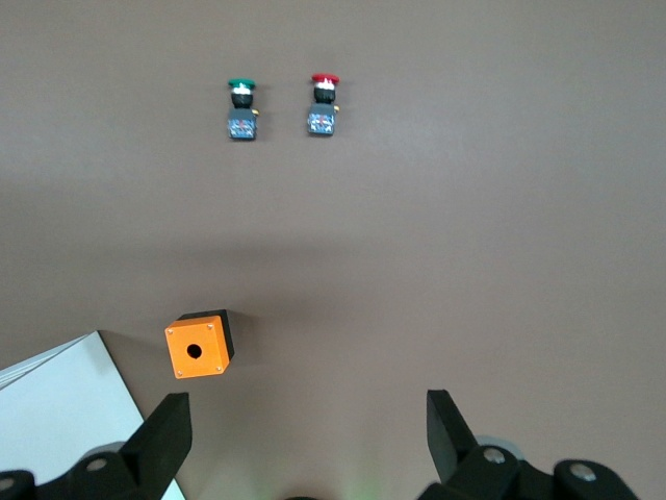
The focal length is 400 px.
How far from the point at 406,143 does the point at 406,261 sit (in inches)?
6.88

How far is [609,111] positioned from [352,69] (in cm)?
36.7

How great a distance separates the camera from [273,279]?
62.4 cm

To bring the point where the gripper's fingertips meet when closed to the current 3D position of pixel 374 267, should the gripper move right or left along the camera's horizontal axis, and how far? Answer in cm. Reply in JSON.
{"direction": "right", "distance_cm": 6.9}

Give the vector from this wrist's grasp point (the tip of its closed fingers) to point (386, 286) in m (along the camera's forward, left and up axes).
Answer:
(0.456, -0.089, 0.006)

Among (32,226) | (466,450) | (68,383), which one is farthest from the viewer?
(32,226)

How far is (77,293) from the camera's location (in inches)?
25.09

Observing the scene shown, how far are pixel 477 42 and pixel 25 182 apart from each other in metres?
0.696

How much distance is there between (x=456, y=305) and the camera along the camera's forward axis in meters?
0.620

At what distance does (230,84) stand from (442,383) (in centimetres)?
55.1

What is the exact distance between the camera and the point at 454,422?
123 mm

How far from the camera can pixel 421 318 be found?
626 mm

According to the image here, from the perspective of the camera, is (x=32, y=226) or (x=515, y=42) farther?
(x=32, y=226)

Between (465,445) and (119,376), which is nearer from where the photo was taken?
(465,445)

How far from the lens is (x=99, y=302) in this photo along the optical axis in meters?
0.639

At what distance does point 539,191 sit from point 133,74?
0.613 metres

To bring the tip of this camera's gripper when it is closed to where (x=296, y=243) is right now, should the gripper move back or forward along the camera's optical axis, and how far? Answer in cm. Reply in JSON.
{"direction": "forward", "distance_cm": 44.9}

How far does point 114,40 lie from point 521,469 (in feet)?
2.267

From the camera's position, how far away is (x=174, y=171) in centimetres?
60.0

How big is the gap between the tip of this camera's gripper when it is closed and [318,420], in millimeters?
546

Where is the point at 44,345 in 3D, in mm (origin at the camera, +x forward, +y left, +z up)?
(653, 477, -153)

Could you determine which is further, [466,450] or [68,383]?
[68,383]

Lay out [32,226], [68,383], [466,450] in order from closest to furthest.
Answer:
[466,450], [68,383], [32,226]

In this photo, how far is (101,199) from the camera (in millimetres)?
610

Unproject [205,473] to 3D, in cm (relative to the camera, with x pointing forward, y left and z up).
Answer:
(68.9, 22.5, -38.3)

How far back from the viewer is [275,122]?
58.3 centimetres

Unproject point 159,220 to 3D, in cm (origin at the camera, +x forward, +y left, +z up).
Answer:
(61.3, 26.9, 4.8)
